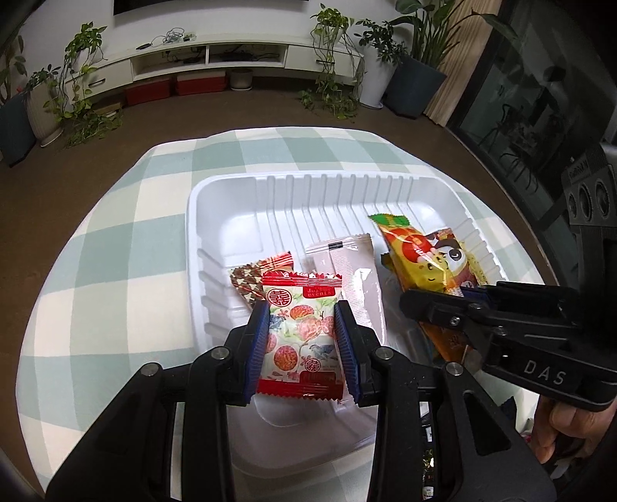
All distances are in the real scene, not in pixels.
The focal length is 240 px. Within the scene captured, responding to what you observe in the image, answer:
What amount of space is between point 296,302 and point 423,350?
10.8 centimetres

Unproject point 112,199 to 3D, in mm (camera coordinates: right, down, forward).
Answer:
(-173, -43, 165)

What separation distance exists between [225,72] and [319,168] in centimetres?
153.3

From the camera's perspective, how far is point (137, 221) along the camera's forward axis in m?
0.158

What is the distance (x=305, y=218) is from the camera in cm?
19.4

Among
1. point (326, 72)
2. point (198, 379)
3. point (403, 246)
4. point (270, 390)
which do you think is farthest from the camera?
point (326, 72)

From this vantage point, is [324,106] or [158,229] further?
[324,106]

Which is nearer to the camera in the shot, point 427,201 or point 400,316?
point 400,316

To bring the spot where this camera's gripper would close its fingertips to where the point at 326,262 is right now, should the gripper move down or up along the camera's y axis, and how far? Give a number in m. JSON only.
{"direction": "up", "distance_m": 0.025}

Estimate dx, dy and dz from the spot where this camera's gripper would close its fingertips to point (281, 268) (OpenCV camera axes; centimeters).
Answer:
(-1.2, -2.1, 2.2)

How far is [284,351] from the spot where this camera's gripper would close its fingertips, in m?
0.031

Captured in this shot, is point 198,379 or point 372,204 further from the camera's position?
point 372,204

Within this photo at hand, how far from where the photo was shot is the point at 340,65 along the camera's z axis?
4.031ft

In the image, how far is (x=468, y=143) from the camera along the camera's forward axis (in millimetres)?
1770

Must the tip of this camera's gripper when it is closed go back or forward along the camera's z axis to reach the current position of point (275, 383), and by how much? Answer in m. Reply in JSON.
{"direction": "back", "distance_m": 0.032}

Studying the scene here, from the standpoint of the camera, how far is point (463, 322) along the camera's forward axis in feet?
0.315

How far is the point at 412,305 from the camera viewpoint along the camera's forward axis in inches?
4.90

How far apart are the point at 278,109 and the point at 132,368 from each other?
1457 millimetres

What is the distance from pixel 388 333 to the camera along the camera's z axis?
0.495ft

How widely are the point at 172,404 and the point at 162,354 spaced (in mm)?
67

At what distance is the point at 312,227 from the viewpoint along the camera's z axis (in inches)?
7.49

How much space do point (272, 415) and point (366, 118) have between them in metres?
1.712

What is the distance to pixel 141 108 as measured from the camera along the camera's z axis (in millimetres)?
1077

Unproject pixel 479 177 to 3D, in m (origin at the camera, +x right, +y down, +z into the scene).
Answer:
(1.434, -0.555, 1.453)

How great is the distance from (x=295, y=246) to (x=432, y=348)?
0.420 ft

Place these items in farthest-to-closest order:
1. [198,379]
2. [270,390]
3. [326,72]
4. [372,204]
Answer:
[326,72]
[372,204]
[270,390]
[198,379]

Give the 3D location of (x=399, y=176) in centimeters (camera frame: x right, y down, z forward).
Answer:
(9.6, -6.9, 21.3)
